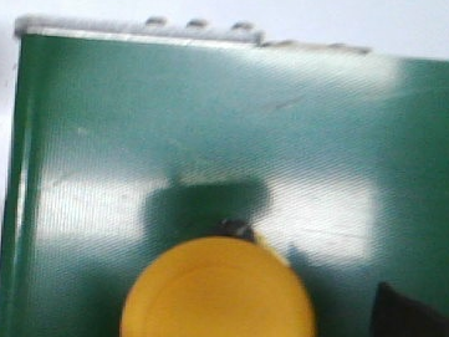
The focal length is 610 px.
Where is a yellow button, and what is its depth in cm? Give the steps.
Location: (218, 332)
Opposite edges: (121, 333), (314, 333)
Apparent size = 314 - 121 = 193 px
True size: about 3.9 cm
Depth = focal length * true size / apparent size = 610 * 3.9 / 193 = 12.3 cm
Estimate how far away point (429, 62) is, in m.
0.184
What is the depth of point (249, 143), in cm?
19.0
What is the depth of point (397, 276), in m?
0.187
